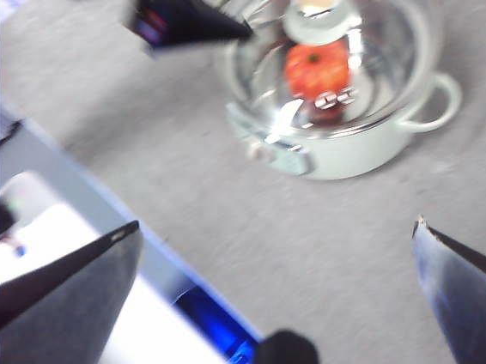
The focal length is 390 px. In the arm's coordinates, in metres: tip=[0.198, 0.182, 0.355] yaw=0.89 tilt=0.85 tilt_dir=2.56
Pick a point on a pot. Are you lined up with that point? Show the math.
Pot: pixel (358, 153)
Spot straight below the gripper: (311, 318)
Offset right in the image ~ 0.058 m
Offset up in the image ~ 0.155 m
Image right, in the arm's axes = (cos(yaw), sin(yaw)) = (cos(0.89), sin(0.89)) = (0.629, 0.777)
Image up, in the arm's axes = (-sin(yaw), cos(yaw)) = (-0.777, 0.629)
Move = offset right * image right + offset up * image up = 0.058 * (0.629, 0.777) + 0.155 * (-0.777, 0.629) = (-0.084, 0.143) m
Target = tip + move = (0.198, 0.182) + (-0.084, 0.143) = (0.114, 0.325) m
Distance to move = sqrt((-0.084)**2 + 0.143**2) = 0.166 m
Lined up (within 0.02 m)? 0.166 >= 0.02, so no
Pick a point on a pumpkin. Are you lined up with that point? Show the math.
Pumpkin: pixel (318, 69)
Spot straight below the gripper: (311, 318)
Offset right in the image ~ 0.020 m
Offset up in the image ~ 0.255 m
Image right, in the arm's axes = (cos(yaw), sin(yaw)) = (cos(0.89), sin(0.89)) = (0.629, 0.777)
Image up, in the arm's axes = (-sin(yaw), cos(yaw)) = (-0.777, 0.629)
Move = offset right * image right + offset up * image up = 0.020 * (0.629, 0.777) + 0.255 * (-0.777, 0.629) = (-0.186, 0.176) m
Target = tip + move = (0.198, 0.182) + (-0.186, 0.176) = (0.012, 0.358) m
Distance to move = sqrt((-0.186)**2 + 0.176**2) = 0.256 m
Lined up (within 0.02 m)? 0.256 >= 0.02, so no
